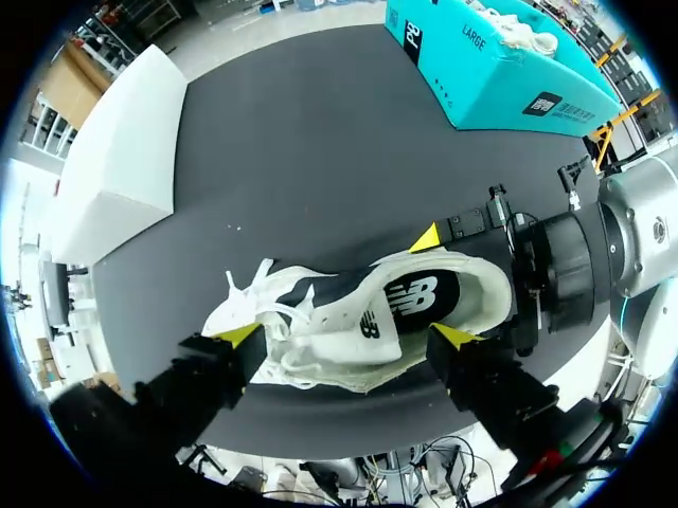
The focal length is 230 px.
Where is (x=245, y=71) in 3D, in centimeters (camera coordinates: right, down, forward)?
(-17.1, -31.0, 26.6)

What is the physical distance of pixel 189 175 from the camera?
25.5cm

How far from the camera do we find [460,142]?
234 millimetres

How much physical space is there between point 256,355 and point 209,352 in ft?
0.104

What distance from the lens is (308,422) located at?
220mm

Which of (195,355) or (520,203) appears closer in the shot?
(195,355)

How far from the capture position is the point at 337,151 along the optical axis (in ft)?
0.794

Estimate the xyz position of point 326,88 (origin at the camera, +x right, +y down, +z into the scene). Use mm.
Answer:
(-23, -224, 251)

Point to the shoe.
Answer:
(339,339)

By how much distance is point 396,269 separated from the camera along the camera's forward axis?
0.143 m

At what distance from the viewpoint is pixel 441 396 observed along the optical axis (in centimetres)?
21.3

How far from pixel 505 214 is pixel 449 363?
5.24 inches

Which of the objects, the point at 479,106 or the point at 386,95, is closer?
the point at 479,106

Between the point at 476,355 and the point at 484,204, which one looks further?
the point at 484,204

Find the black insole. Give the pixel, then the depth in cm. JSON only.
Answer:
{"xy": [418, 295], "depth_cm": 18.8}

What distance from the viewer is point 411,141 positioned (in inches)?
9.37

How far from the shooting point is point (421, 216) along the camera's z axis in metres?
0.231

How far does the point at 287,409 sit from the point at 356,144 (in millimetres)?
337

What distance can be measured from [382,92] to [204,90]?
12.50 inches
